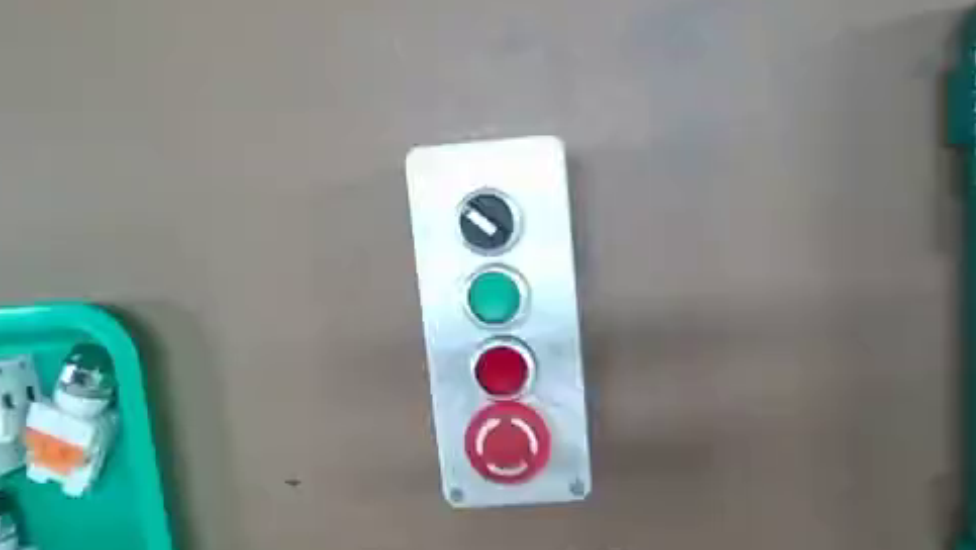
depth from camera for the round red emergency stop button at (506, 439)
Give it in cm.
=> 35.3 centimeters.
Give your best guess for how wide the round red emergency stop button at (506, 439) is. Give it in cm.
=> 3.8 centimeters.
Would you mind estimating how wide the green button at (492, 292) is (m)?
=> 0.023 meters.
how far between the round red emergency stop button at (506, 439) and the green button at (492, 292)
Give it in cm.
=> 6.7 centimeters.
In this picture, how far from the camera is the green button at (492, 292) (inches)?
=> 13.7 inches.
